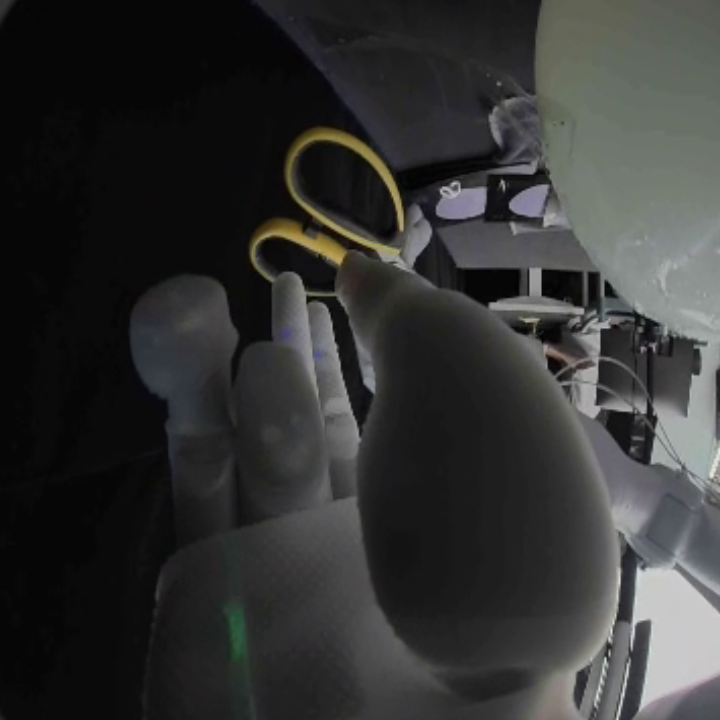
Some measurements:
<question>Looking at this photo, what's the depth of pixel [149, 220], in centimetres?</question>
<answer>Depth: 29.6 cm.</answer>
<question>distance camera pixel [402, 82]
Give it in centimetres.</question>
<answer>17.3 cm.</answer>
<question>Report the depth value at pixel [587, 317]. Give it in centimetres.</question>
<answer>That's 90.6 cm.</answer>
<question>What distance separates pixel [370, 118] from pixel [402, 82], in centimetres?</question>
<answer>The distance is about 4.8 cm.</answer>
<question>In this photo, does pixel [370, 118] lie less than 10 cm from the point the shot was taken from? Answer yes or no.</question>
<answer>no</answer>
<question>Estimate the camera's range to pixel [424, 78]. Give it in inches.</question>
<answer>Around 6.6 in.</answer>
